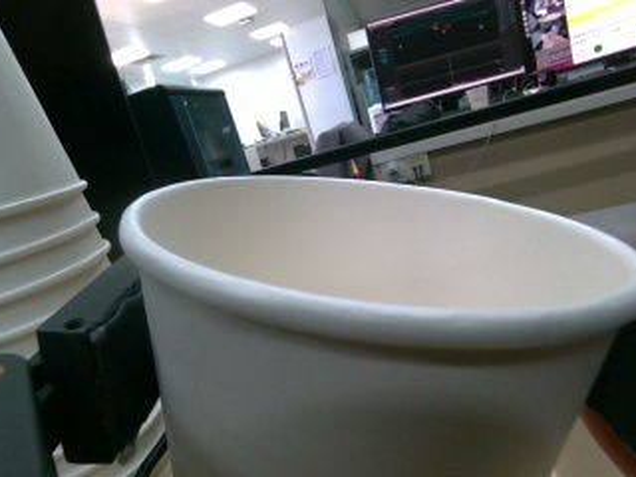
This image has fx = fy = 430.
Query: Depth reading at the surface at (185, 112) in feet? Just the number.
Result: 5.0
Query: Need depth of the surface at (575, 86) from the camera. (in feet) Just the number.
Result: 3.5
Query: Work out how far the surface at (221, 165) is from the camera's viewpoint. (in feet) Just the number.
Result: 5.7
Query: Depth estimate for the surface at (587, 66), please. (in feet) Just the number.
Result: 5.5
